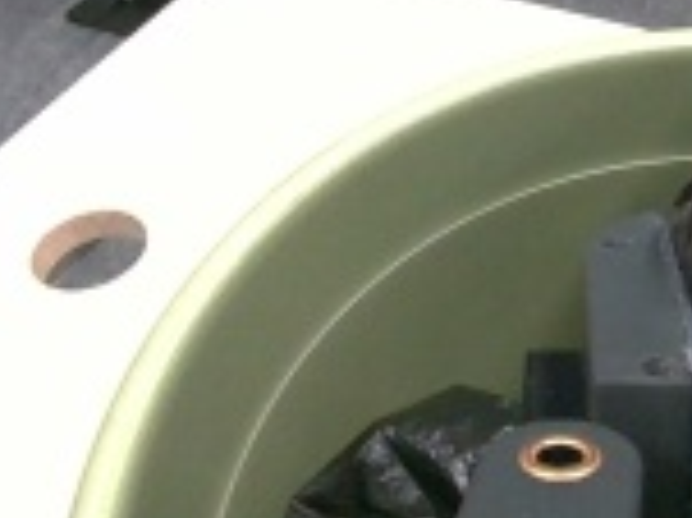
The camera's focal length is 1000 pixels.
Weighing the spot at pixel (300, 474) against the spot at pixel (176, 428) for camera distance, the nearer is the spot at pixel (176, 428).
The range from the camera to the spot at pixel (176, 373) is 7in.
Between the spot at pixel (185, 29) and the spot at pixel (208, 410), the one lying at greater depth is the spot at pixel (185, 29).
Measured from the camera, the spot at pixel (423, 139) is 8in away.
The distance between the lens and the spot at pixel (309, 309) is 8in.
